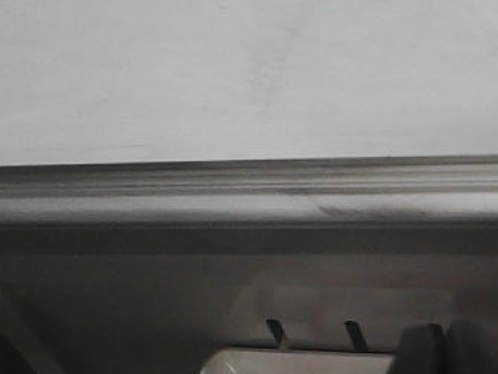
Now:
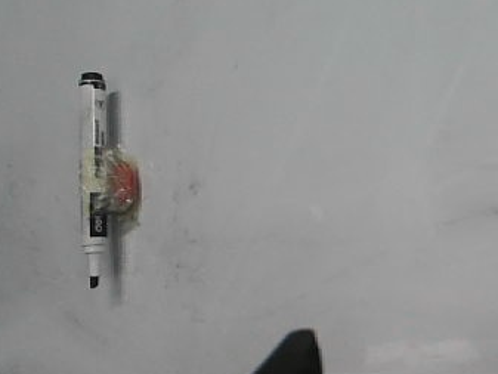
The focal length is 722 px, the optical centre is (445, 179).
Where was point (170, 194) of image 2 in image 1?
out of view
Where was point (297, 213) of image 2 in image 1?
out of view
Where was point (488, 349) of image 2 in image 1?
[117, 82]
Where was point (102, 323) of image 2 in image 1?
out of view
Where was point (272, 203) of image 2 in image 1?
out of view
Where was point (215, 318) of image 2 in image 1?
out of view
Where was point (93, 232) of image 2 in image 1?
out of view
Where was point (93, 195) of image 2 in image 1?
out of view
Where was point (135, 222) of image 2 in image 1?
out of view
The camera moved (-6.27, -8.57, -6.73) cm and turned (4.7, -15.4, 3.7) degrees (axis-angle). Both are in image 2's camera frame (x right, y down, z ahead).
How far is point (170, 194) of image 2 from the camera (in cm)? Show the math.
In image 1: out of view, so can't triangulate
Estimated depth ~ 45.4 cm
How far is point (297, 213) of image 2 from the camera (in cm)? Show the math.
In image 1: out of view, so can't triangulate
Estimated depth ~ 40.1 cm
